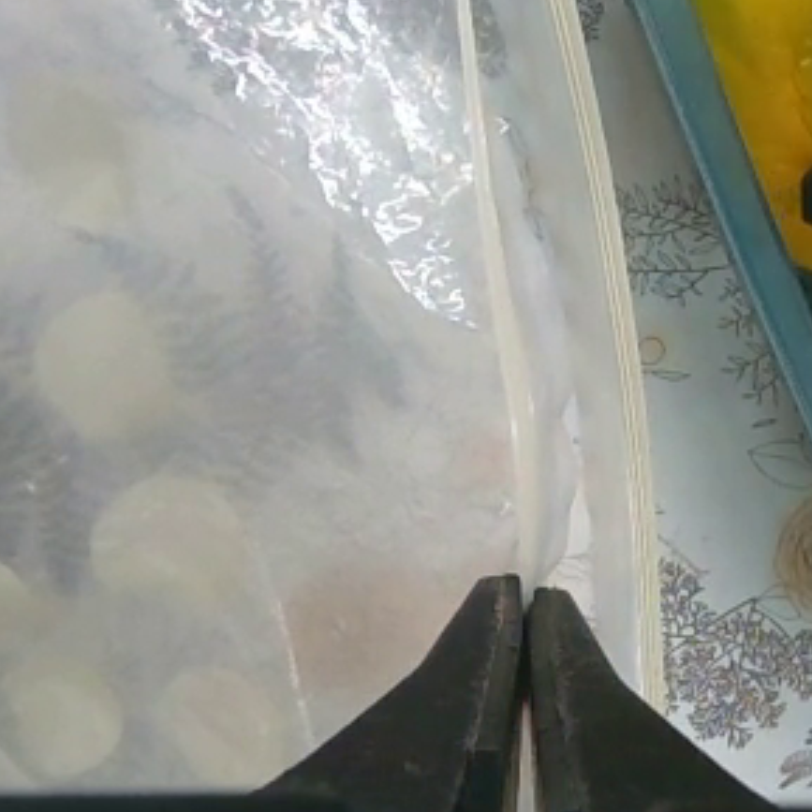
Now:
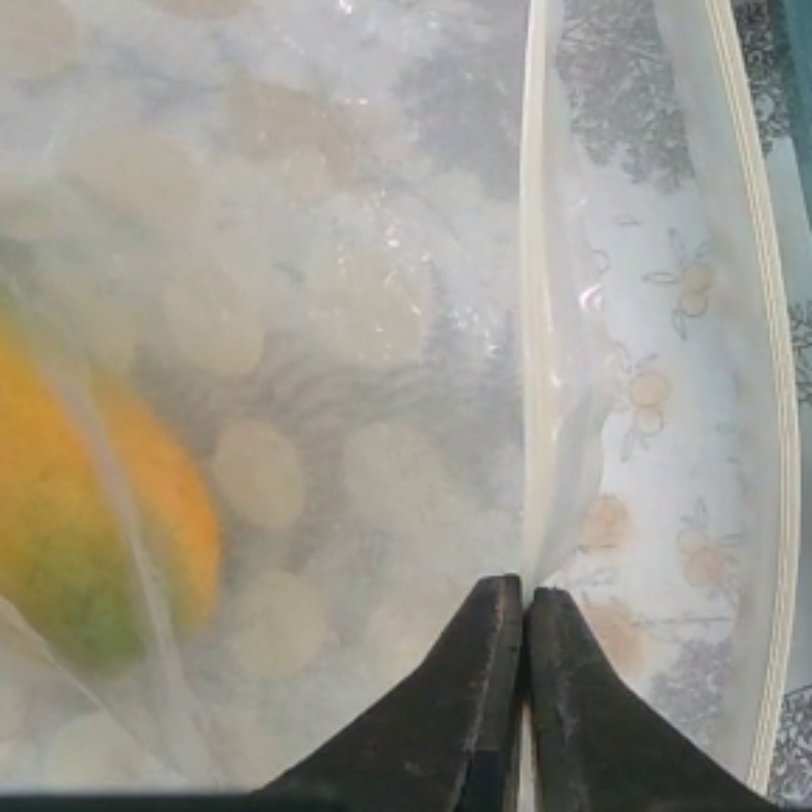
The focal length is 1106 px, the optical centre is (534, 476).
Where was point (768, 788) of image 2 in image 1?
[718, 720]
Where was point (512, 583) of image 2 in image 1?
on the gripper
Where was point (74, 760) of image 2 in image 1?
out of view
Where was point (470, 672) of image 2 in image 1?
on the gripper
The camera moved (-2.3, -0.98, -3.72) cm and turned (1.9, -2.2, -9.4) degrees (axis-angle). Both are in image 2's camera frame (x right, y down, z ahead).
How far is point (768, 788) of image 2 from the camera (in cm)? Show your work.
In image 1: (718, 720)
Lens distortion: small
With the camera's turn undone = (718, 720) rotated by (-1.9, 2.2, 9.4) degrees = (717, 791)
Parallax in x = 717 - 768 = -51 px
Pixels from centre = 717 - 534 = 183 px
Depth = (focal length * move right - pixels from centre * move ahead) / parallax = (1106 * (-2.3) - 183 * (-3.72)) / (-51) = (-2543.8 - (-680.76)) / (-51) = -1863.04 / (-51) = 36.5 cm
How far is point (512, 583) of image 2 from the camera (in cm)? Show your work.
In image 1: it moves with the camera, so can't triangulate
Depth by eye: about 14.7 cm
